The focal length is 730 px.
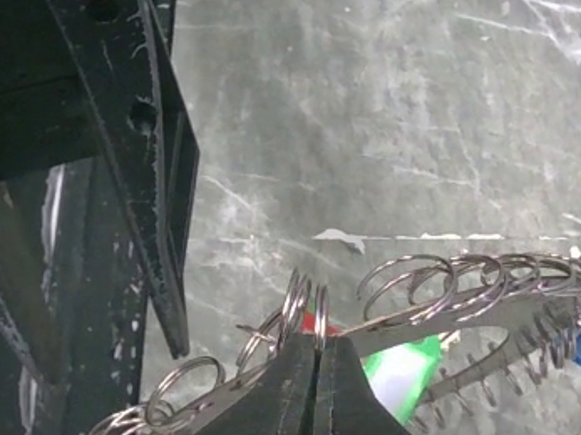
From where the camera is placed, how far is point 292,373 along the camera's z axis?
11.7 cm

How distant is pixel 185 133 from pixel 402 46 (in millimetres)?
237

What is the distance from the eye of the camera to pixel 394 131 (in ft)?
1.455

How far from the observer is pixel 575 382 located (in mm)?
380

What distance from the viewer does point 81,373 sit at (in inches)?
17.83

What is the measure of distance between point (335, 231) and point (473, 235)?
0.081 m

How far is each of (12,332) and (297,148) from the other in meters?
0.263

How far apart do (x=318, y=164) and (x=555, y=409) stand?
0.198m

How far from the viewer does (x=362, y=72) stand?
1.503ft

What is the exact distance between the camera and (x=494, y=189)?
41.9cm

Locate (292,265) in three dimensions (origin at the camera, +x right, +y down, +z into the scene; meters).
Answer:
(0.002, 0.029, 0.438)

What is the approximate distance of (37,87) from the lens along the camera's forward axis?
0.221m

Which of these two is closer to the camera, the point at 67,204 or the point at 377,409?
the point at 377,409

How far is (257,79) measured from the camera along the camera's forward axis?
1.560 ft

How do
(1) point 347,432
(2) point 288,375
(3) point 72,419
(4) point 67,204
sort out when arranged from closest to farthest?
(1) point 347,432, (2) point 288,375, (3) point 72,419, (4) point 67,204

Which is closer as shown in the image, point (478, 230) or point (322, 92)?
point (478, 230)

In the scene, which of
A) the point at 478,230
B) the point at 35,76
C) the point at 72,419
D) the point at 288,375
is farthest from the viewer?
the point at 72,419

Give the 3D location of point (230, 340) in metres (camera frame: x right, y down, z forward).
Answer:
(-0.035, 0.074, 0.436)

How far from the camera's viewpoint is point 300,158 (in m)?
0.454

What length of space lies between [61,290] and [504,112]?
0.969 feet

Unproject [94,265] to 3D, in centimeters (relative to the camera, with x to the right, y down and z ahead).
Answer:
(-12.2, 3.1, 46.8)

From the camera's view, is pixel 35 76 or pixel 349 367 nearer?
pixel 349 367

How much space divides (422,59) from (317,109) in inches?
2.84
